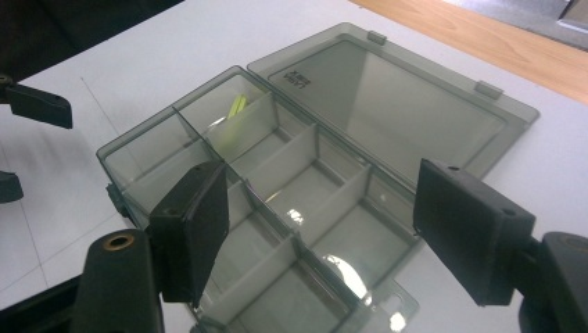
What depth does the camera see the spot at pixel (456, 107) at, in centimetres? Roughly 24.9 centimetres.
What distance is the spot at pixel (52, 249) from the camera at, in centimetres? Roughly 22.5 centimetres.
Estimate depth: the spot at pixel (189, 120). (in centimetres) Roughly 24.9 centimetres.
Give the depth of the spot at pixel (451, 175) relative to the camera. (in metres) Roughly 0.084 metres.
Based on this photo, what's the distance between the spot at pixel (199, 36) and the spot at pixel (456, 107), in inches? Roughly 11.4 inches.
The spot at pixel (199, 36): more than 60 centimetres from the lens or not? No.
